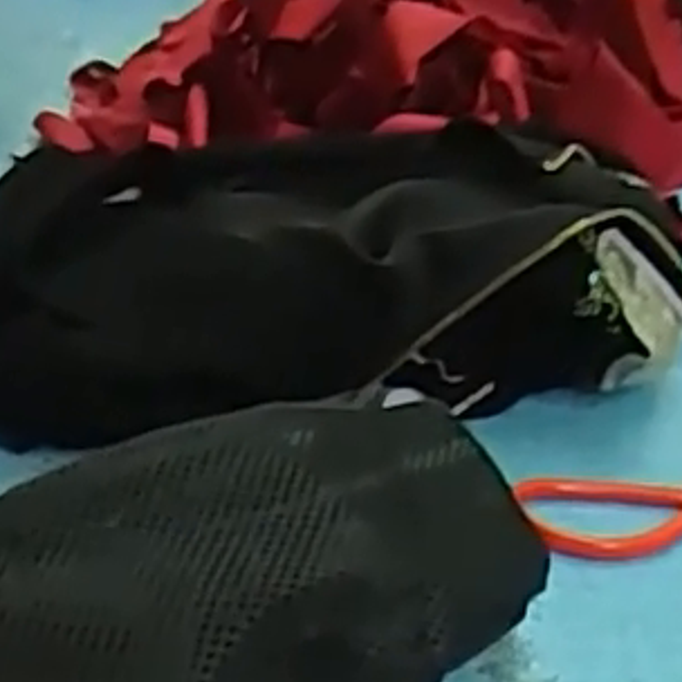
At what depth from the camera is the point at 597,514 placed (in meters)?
0.567

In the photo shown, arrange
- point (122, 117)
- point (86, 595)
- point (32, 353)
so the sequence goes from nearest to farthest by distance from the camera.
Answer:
point (86, 595) < point (32, 353) < point (122, 117)

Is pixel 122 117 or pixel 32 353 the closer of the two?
pixel 32 353

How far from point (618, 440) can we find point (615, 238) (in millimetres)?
90

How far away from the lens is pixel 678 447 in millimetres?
612

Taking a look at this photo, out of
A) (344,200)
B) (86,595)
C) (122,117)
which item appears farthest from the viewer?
(122,117)

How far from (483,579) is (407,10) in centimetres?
47.3

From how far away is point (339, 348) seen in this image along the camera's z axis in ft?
1.842

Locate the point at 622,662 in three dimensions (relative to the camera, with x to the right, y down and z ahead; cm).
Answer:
(10.1, 11.6, 48.9)

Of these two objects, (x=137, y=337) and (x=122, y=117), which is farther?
(x=122, y=117)

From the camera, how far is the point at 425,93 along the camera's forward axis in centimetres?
75.6

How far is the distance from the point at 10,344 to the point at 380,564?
228mm

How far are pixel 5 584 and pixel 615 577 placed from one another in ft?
0.835

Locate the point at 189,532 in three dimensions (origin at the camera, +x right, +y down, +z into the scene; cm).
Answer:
(-4.4, 5.6, 39.0)

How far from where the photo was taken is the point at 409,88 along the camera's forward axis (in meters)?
0.749

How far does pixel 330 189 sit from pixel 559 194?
0.333 ft

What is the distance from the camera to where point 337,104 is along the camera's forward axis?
2.508 feet

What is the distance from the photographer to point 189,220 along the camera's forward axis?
58.8 cm

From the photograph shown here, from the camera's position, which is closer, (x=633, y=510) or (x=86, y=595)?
(x=86, y=595)

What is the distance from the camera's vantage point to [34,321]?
54.6cm

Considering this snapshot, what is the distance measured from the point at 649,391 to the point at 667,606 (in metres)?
0.152

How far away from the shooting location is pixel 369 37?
0.733 m

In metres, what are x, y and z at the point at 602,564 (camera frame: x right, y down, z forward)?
(0.102, 0.088, 0.536)
